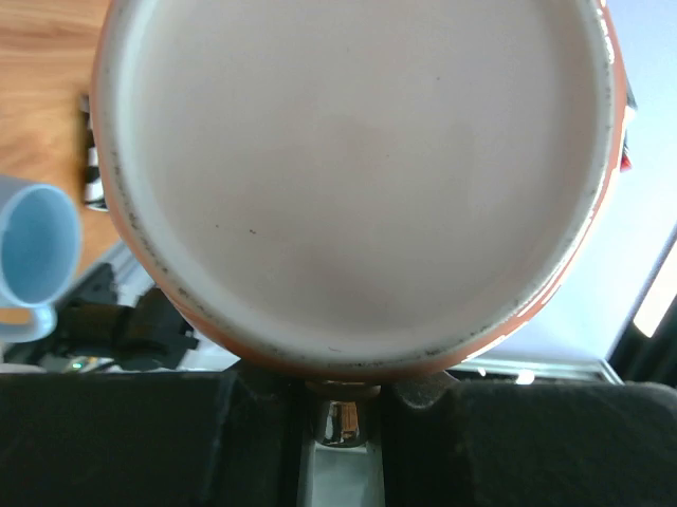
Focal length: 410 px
So how far away from us is the point at 188,360 in this picture? Give it in inches. Roughly is fine.

approximately 18 inches

Check which of the point at 358,224 and the point at 54,166 is farther from the camera.

the point at 54,166

Give the depth of the point at 608,130 relative to the camera. Give it in inches. Roughly is fine.

approximately 3 inches

Which is closer: the point at 235,275, the point at 223,363?

the point at 235,275

Is the point at 481,214 more distant from the camera than 5.8 inches? Reply YES or NO.

NO

